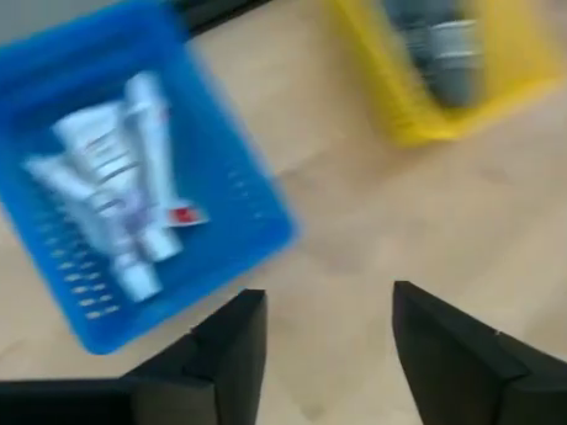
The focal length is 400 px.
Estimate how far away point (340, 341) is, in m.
0.254
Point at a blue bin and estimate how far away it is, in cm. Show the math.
Location: (11, 88)
Edge pixels: (41, 33), (199, 297)
Apparent span = √((199 - 41)² + (297 - 33)²) = 308 px
True span ≈ 15.0 cm
Distance = focal length · true span / apparent span = 400 · 15.0 / 308 = 19.5 cm
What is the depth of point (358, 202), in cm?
27.2
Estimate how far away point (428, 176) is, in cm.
28.6
